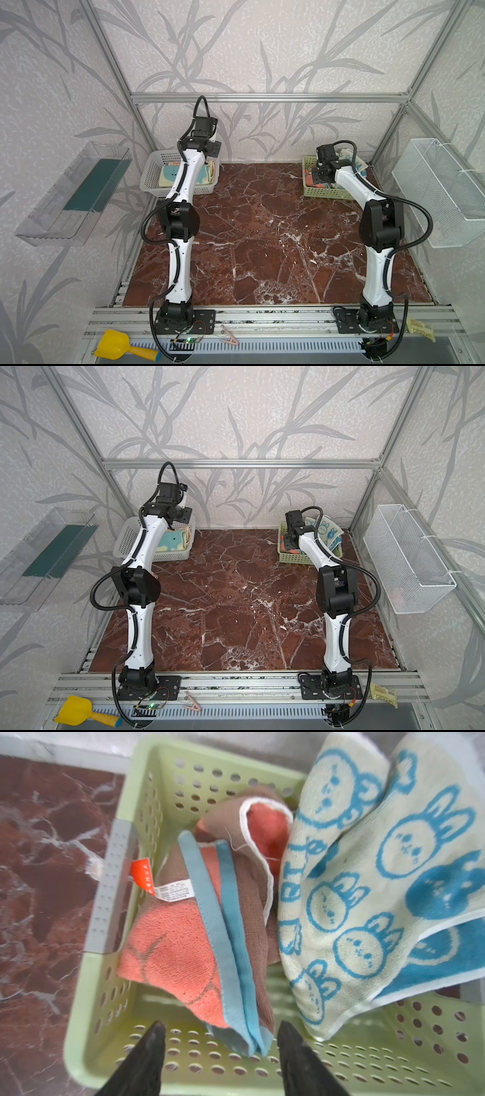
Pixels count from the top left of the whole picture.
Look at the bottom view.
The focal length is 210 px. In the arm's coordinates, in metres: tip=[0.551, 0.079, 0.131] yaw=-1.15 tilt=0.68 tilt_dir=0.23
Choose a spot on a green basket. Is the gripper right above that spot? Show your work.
Green basket: at (154, 766)
Spot straight below the gripper: (204, 1005)
Gap right in the image ≈ -0.039 m
Gap up in the image ≈ 0.157 m
Image right, in the arm's axes = (cos(yaw), sin(yaw)) = (cos(-1.15), sin(-1.15)) = (0.408, -0.913)
Image up, in the arm's axes = (-sin(yaw), cos(yaw)) = (0.913, 0.408)
Move = gap right * image right + gap up * image up = -0.039 * (0.408, -0.913) + 0.157 * (0.913, 0.408) = (0.127, 0.100) m
New position = tip + move = (0.551, 0.079) + (0.127, 0.100) = (0.678, 0.179) m
Length of the move = sqrt(0.127^2 + 0.100^2) = 0.162 m
Lined up (within 0.02 m)? 0.162 >= 0.02, so no
